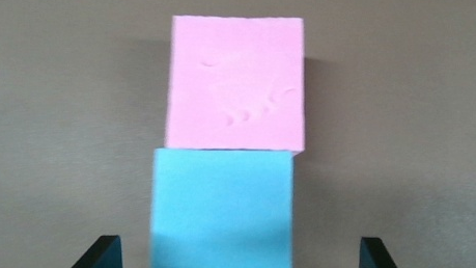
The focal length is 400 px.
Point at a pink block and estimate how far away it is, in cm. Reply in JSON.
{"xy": [235, 98], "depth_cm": 18.3}
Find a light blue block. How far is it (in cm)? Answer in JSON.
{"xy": [222, 204], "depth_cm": 16.9}
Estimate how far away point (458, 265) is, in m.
0.23
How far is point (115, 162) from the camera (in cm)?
23.1
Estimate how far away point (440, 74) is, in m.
0.25
